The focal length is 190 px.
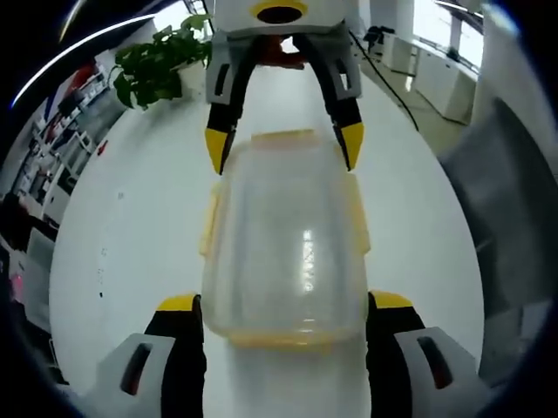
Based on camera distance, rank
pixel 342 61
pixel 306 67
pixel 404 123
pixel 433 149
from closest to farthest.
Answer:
pixel 342 61 < pixel 404 123 < pixel 306 67 < pixel 433 149

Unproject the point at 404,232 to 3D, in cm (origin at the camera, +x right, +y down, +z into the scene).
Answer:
(14.0, 2.6, 17.8)

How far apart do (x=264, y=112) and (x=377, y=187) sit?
0.808 ft

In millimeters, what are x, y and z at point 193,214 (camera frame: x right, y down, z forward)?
(-119, 7, 223)

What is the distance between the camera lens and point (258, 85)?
400 millimetres

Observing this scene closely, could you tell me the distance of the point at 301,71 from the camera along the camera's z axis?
1.405ft

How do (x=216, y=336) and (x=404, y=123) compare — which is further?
(x=404, y=123)

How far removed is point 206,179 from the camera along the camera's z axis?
251 mm

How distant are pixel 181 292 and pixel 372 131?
359 millimetres

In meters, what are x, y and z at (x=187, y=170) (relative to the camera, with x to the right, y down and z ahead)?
(-0.156, -0.064, 0.268)

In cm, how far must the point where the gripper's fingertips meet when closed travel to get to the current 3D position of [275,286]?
2.2

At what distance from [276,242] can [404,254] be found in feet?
0.457

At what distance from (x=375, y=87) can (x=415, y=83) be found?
310.3 centimetres

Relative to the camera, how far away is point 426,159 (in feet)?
0.738

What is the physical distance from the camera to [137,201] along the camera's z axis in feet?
0.837

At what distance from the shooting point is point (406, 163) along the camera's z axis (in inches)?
8.85

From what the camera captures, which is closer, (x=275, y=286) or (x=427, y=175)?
(x=275, y=286)

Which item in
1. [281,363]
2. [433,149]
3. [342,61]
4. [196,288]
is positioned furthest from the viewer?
[433,149]

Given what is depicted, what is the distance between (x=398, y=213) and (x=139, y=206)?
0.389m

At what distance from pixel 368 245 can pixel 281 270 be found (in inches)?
3.76

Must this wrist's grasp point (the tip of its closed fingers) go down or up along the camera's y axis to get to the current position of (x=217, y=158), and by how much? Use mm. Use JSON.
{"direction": "up", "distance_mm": 96}

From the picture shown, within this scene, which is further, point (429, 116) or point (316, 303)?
point (429, 116)

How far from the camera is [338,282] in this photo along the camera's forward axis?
0.468ft

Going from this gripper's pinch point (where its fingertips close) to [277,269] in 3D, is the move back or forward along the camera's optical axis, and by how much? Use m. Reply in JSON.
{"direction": "forward", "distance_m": 0.024}

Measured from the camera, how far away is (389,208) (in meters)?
0.195

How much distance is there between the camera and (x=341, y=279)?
144 millimetres

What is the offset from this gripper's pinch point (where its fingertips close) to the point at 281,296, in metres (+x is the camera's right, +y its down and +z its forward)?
(0.001, 0.020, 0.014)
